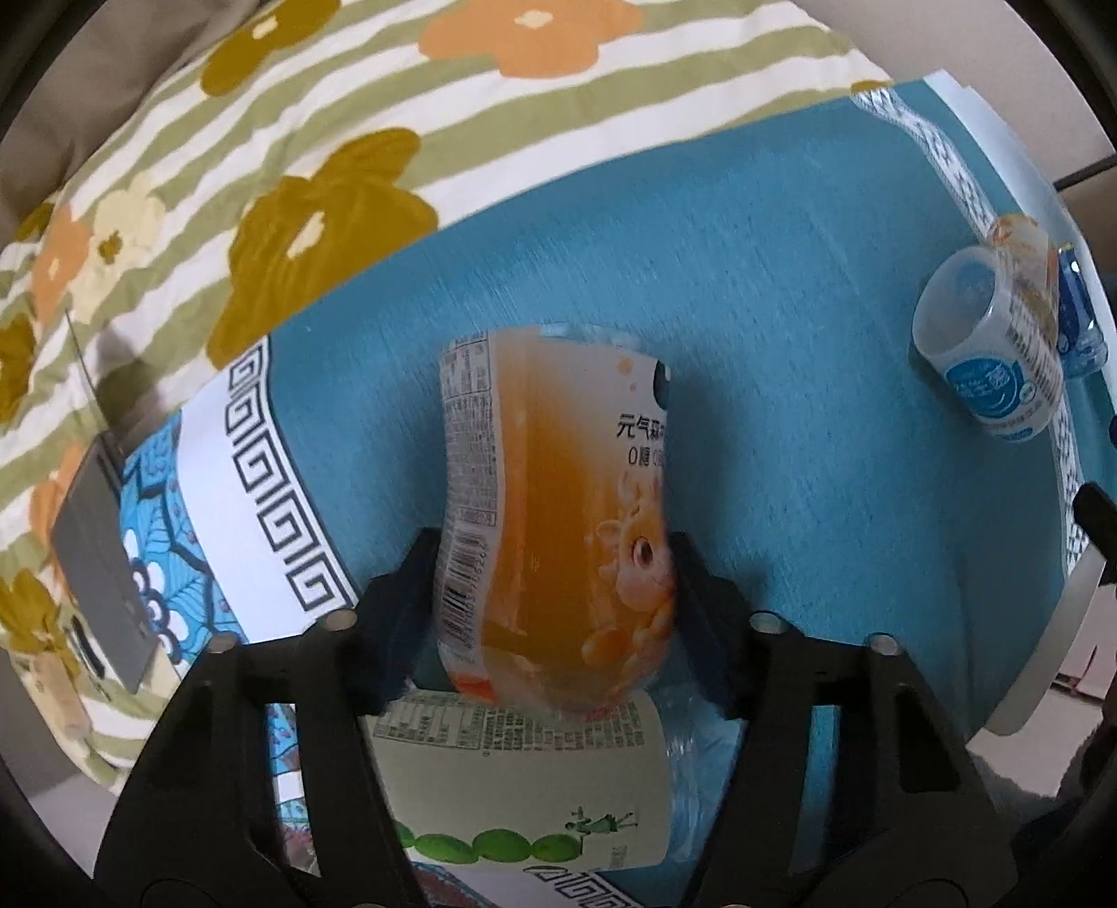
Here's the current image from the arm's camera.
> how wide the orange cartoon cup is, in centimetres? Leave out the unit.
5
